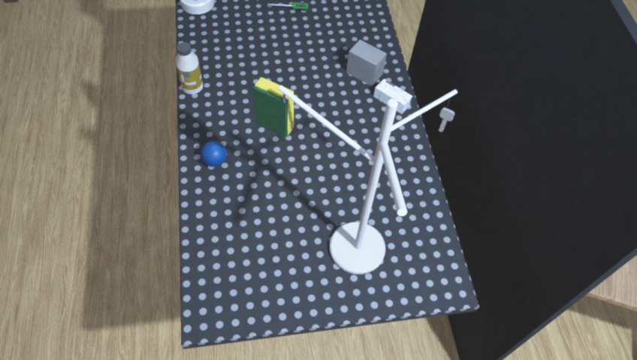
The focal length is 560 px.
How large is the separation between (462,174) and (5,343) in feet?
5.047

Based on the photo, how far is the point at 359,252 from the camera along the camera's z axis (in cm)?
114.3

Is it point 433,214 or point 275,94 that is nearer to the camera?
point 275,94

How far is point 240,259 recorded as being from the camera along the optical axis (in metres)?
1.139

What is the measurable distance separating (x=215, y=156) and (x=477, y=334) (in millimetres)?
968

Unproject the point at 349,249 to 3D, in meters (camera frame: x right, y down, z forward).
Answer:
(0.064, 0.142, 1.146)

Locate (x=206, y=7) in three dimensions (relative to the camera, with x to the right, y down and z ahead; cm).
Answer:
(-29.8, -46.0, 149.7)

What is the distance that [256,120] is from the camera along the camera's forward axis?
96.6cm

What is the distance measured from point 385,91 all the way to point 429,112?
23.22 inches

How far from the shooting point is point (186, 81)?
1.322 meters

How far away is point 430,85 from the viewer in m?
1.853

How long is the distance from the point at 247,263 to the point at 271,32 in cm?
66.0

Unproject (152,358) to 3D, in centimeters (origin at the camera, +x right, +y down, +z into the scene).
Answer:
(-53.4, 57.3, 180.0)

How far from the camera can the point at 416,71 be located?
6.534 feet

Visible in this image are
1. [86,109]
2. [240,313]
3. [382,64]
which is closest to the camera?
[240,313]

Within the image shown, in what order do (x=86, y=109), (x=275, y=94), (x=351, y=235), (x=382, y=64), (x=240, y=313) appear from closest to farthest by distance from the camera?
1. (x=275, y=94)
2. (x=240, y=313)
3. (x=351, y=235)
4. (x=382, y=64)
5. (x=86, y=109)

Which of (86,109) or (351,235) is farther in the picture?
(86,109)

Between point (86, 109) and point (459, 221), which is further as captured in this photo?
point (86, 109)

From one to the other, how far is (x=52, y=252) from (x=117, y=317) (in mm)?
354

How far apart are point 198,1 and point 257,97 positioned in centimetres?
70.1

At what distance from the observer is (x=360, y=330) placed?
1.877 meters

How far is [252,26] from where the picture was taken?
1.491 m

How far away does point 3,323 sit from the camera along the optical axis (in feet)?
6.027
